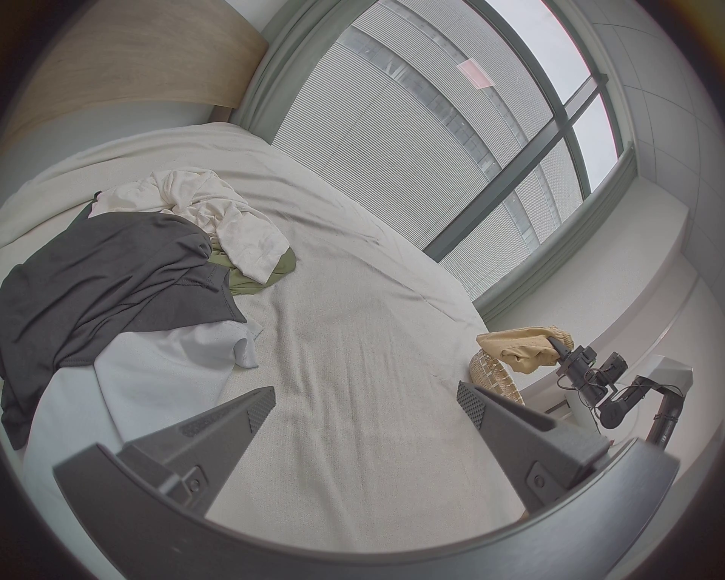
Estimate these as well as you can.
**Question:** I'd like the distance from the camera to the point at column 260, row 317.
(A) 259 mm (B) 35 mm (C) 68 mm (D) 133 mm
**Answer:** A

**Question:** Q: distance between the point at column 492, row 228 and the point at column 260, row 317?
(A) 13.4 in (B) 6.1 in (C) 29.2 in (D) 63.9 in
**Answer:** D

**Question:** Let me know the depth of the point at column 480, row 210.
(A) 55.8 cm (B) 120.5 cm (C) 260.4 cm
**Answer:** B

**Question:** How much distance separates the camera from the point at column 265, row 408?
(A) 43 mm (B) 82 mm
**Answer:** B

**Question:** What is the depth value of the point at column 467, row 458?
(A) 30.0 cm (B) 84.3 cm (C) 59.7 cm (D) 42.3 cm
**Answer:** A

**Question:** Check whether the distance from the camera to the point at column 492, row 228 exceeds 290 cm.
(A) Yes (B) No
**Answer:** B

